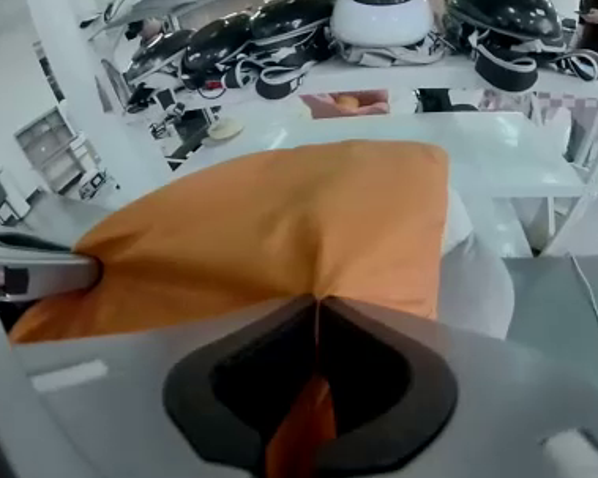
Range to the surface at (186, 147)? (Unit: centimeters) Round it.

About 141 centimeters.

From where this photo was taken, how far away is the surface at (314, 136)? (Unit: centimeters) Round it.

About 112 centimeters.

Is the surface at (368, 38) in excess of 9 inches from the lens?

Yes.

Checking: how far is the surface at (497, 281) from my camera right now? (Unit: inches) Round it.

About 18 inches.

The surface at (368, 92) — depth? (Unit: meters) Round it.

About 1.56 meters.

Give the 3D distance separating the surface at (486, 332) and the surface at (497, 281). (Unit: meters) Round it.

About 0.12 meters.

